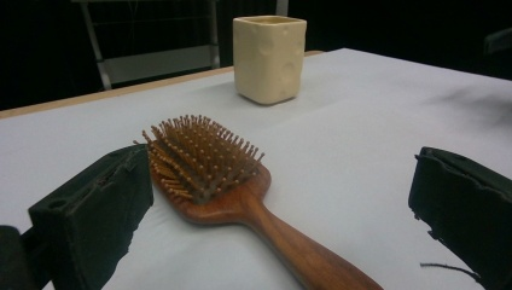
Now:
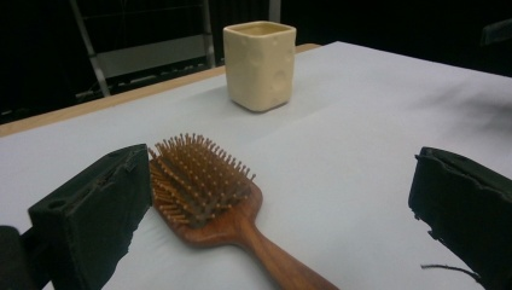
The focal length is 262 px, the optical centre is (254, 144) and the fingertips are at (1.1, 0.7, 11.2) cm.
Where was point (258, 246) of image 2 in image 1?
[267, 223]
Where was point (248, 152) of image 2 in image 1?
[255, 139]
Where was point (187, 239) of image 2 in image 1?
[190, 215]
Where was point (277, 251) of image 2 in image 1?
[287, 229]
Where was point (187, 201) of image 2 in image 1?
[191, 176]
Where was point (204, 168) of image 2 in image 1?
[211, 143]
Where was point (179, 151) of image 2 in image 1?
[184, 128]
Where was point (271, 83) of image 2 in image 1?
[279, 75]
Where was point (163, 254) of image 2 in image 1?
[163, 231]
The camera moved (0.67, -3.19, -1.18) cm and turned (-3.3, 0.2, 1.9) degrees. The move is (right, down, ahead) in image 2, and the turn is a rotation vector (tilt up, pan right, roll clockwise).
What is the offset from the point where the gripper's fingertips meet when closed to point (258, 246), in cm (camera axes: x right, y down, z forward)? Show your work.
In image 1: (267, 223)
Lens distortion: small
Without the rotation = (267, 223) rotated by (3.3, -0.2, -1.9) degrees = (268, 206)
Shift in y = 206 - 246 = -40 px
Pixels from centre = 206 - 144 = 62 px
Depth = (focal length * move down - pixels from centre * move ahead) / shift = (262 * (-3.19) - 62 * (-1.18)) / (-40) = (-835.78 - (-73.16)) / (-40) = -762.62 / (-40) = 19.1 cm
Right of the camera = (x - centre x) * depth / focal length = (258 - 254) * 19.1 / 262 = 0.3 cm
Down from the camera = (y - centre y) * depth / focal length = (246 - 144) * 19.1 / 262 = 7.4 cm
Offset = (right, down, depth) - fingertips = (0.3, 7.4, 19.1) - (1.1, 0.7, 11.2) = (-0.8, 6.7, 7.9) cm
Between the fingers? no
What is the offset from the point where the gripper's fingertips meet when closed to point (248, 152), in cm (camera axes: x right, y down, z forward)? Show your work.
In image 1: (255, 139)
Lens distortion: small
Without the rotation = (255, 139) rotated by (3.3, -0.2, -1.9) degrees = (254, 124)
Shift in y = 124 - 152 = -28 px
Pixels from centre = 124 - 144 = -20 px
Depth = (focal length * move down - pixels from centre * move ahead) / shift = (262 * (-3.19) - (-20) * (-1.18)) / (-28) = (-835.78 - 23.6) / (-28) = -859.38 / (-28) = 30.7 cm
Right of the camera = (x - centre x) * depth / focal length = (248 - 254) * 30.7 / 262 = -0.7 cm
Down from the camera = (y - centre y) * depth / focal length = (152 - 144) * 30.7 / 262 = 0.9 cm
Offset = (right, down, depth) - fingertips = (-0.7, 0.9, 30.7) - (1.1, 0.7, 11.2) = (-1.8, 0.2, 19.5) cm
Between the fingers? no
